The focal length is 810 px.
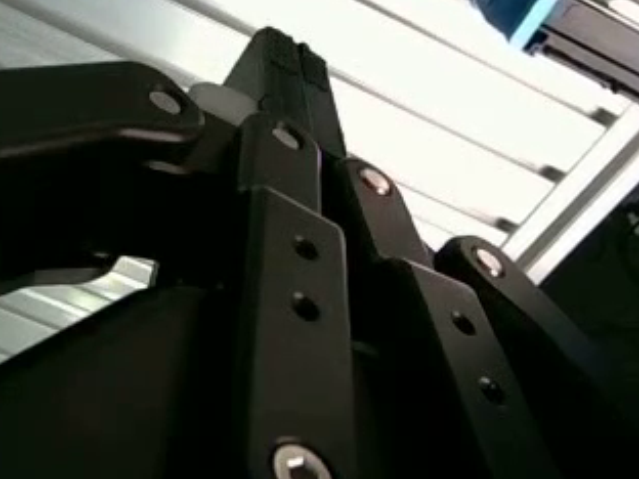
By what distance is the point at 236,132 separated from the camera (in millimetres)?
123

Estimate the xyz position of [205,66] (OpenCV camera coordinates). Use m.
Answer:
(-0.056, -0.085, 0.388)

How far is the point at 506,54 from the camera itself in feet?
1.28

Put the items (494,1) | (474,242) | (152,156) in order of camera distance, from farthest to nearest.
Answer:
(494,1) > (474,242) > (152,156)

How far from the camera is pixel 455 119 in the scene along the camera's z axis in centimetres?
41.3

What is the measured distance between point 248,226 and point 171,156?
0.02m

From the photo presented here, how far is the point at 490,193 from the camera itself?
444 millimetres

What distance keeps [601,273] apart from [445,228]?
1215mm

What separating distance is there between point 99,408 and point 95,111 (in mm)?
42

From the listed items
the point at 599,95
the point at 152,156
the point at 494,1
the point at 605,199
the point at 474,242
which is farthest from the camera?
the point at 605,199

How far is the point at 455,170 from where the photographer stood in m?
0.43

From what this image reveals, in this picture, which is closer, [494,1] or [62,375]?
[62,375]

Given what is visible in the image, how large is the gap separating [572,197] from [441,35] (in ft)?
0.41

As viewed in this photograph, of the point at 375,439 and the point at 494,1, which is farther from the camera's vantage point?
the point at 494,1

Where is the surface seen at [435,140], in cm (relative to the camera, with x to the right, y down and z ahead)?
(5.9, -5.1, 42.1)

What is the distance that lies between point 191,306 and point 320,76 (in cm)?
7.7

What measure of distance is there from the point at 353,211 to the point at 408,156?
0.31 meters

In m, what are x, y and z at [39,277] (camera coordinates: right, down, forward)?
(-0.035, 0.005, 0.101)

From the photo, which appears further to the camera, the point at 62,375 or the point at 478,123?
the point at 478,123

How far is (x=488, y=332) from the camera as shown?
10.1cm

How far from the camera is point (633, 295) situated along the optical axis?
1622mm

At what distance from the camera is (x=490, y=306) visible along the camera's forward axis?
0.12m

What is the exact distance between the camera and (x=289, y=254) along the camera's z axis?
0.306 feet
